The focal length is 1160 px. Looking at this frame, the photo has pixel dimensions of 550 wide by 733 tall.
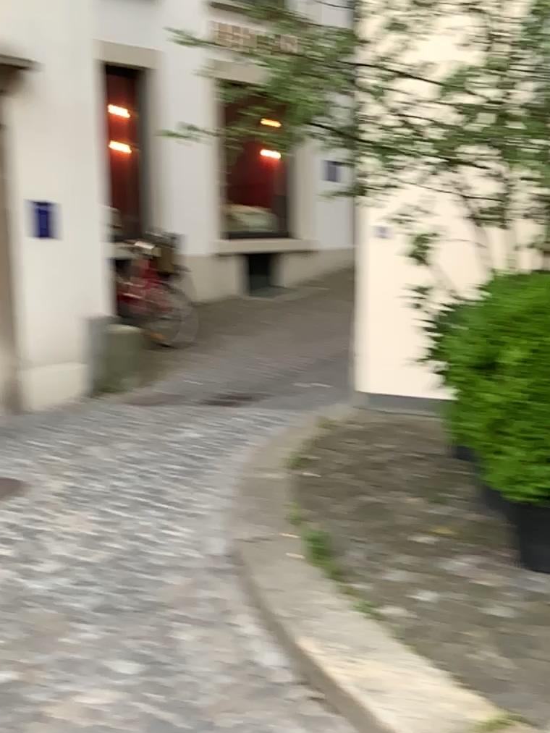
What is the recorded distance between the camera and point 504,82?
3.76 m

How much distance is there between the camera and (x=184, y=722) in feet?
10.9

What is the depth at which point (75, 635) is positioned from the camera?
13.2ft

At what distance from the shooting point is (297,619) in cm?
397

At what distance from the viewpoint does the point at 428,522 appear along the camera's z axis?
486 centimetres

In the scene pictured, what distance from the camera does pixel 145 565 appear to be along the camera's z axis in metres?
4.82

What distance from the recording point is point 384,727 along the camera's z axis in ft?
10.5
